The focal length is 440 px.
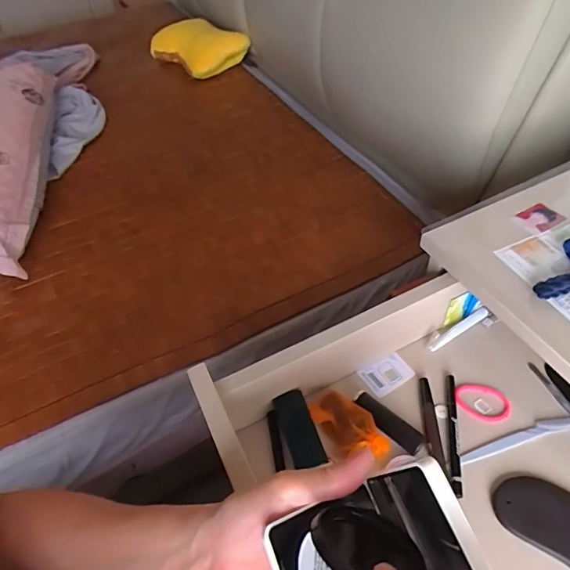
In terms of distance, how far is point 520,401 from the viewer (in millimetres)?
466

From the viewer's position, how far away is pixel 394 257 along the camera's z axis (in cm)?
79.6

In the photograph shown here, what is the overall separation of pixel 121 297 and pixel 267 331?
0.924 feet

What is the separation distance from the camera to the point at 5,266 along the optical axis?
800 millimetres

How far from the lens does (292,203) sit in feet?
2.961

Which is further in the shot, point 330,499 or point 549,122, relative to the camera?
point 549,122

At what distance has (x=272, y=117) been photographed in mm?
1164

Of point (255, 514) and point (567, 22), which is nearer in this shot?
point (255, 514)

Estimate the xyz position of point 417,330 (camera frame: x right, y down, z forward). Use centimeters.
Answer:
(15.4, 5.2, 51.0)

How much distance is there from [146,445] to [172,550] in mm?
486

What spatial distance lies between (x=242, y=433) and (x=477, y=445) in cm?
24.1

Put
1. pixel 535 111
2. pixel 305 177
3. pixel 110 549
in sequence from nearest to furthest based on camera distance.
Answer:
pixel 110 549 < pixel 535 111 < pixel 305 177

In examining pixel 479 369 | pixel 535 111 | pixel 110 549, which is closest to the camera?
pixel 110 549

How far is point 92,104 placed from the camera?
4.056 feet

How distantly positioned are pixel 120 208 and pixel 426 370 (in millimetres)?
744

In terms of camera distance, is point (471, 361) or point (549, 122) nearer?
point (471, 361)

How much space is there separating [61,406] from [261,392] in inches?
15.23

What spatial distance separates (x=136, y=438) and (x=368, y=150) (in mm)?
860

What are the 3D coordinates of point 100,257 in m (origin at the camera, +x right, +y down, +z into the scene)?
(-0.356, -0.054, 0.851)

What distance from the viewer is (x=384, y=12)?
873 mm

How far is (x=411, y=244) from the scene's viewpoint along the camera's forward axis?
80.1 centimetres

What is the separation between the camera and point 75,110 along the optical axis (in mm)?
1218

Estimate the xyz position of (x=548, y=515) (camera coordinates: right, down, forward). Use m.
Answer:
(0.232, 0.203, 0.387)
